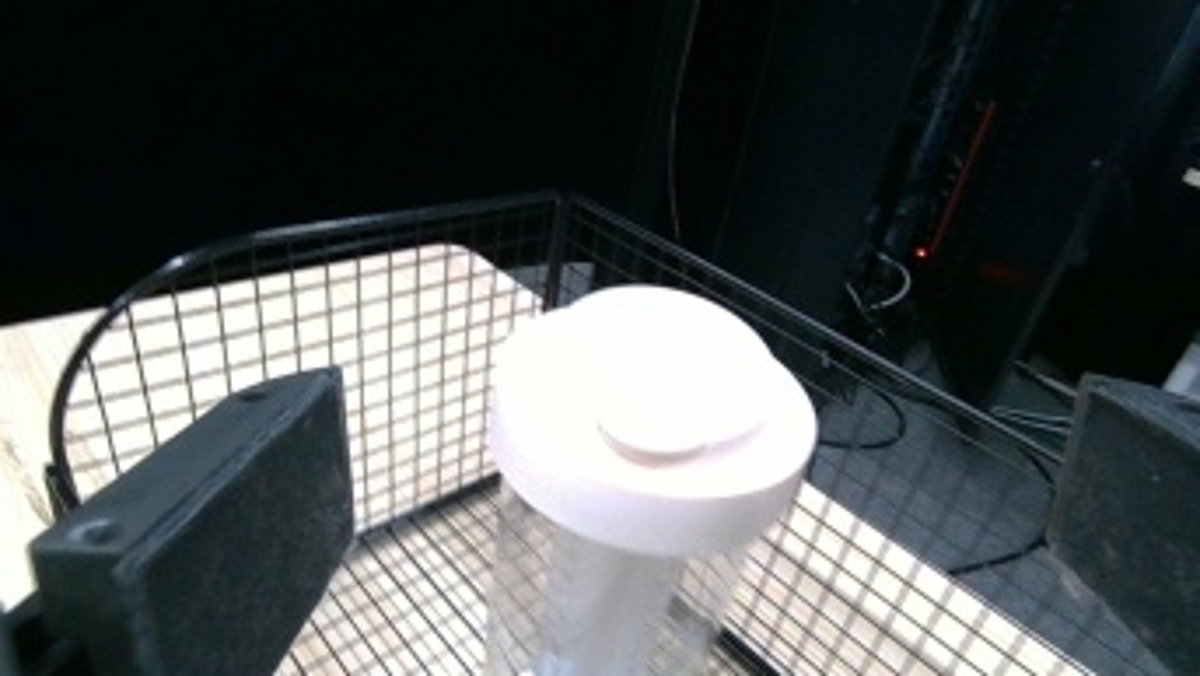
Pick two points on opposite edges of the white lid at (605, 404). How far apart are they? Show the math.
Actual size ≈ 7.8 cm
Opposite edges: (499, 369), (801, 470)
Size in the image = √((801 - 499)² + (470 - 369)²) = 318 px
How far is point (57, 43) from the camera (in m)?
0.888
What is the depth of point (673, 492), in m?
0.167
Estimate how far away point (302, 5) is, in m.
1.070
